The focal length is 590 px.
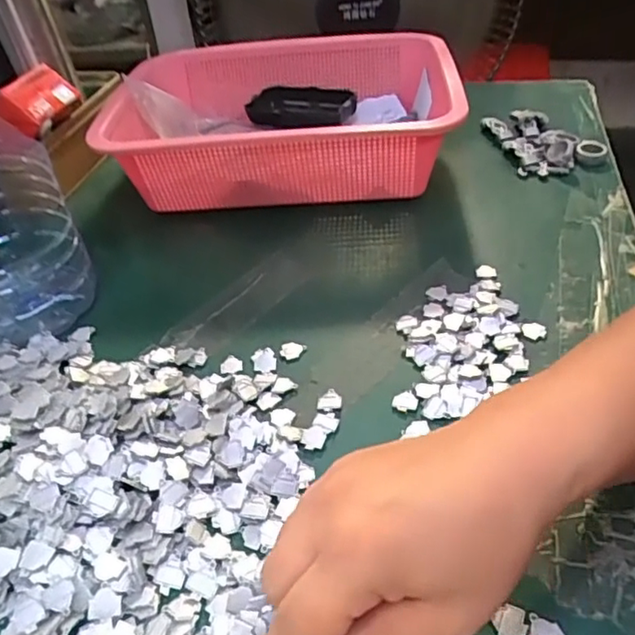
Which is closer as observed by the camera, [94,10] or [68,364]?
[68,364]

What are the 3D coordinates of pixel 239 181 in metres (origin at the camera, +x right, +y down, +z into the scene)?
(-0.064, -0.111, 0.484)

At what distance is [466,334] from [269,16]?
1.712 ft

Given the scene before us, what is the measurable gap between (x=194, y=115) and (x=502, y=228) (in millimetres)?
329

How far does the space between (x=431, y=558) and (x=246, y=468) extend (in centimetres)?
13.6

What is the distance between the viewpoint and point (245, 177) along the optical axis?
47.9 cm

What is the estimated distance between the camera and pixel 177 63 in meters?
0.58

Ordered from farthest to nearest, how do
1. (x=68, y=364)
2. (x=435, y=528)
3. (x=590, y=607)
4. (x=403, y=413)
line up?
(x=68, y=364), (x=403, y=413), (x=590, y=607), (x=435, y=528)

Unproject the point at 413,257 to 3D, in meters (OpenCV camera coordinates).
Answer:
(0.072, -0.045, 0.449)

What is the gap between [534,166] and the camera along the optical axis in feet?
1.73

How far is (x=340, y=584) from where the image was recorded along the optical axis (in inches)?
7.73

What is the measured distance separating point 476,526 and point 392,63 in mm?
497

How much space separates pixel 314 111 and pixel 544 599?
0.47 meters

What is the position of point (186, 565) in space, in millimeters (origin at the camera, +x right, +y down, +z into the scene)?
(-61, 115, 276)

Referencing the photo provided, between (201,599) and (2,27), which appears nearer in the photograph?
(201,599)

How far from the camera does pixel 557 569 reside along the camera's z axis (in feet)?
0.87

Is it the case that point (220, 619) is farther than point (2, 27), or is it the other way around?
point (2, 27)

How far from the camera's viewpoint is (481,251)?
1.472ft

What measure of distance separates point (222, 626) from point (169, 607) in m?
0.03

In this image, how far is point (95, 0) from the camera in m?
1.60

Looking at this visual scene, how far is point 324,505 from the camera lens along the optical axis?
0.704 feet

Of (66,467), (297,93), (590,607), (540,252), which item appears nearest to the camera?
(590,607)

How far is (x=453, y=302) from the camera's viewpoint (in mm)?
404
